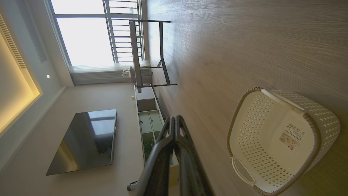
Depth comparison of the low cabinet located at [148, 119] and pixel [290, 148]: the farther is the low cabinet located at [148, 119].
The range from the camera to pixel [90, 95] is 3.14 m.
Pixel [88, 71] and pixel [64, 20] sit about 1.28 m from each other.
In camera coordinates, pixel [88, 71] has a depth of 3.51 m.
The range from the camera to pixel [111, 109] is 2.69 m.
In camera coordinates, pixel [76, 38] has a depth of 3.36 m.
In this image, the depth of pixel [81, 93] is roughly 3.22 m.
